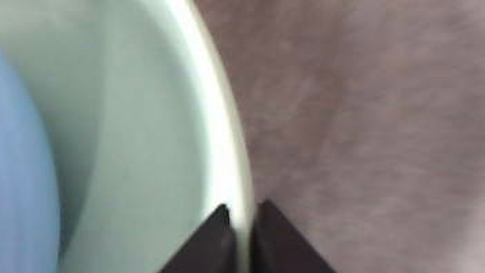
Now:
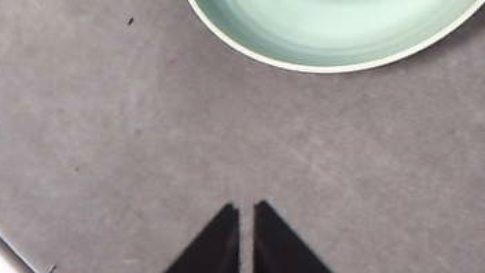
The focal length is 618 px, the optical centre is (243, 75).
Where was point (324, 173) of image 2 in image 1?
out of view
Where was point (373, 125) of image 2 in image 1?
out of view
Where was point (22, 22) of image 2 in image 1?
out of view
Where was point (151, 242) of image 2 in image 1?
out of view
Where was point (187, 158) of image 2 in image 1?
out of view
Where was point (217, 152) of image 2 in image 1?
out of view
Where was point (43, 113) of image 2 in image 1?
out of view
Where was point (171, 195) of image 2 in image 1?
out of view
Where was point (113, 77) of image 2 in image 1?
out of view
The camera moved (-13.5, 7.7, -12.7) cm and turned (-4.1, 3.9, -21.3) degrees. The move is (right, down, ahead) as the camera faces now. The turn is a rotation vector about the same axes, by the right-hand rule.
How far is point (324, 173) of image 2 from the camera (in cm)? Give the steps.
In image 1: out of view, so can't triangulate
Estimated depth ≈ 32.9 cm
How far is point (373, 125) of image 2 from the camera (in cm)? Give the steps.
In image 1: out of view, so can't triangulate
Estimated depth ≈ 33.0 cm
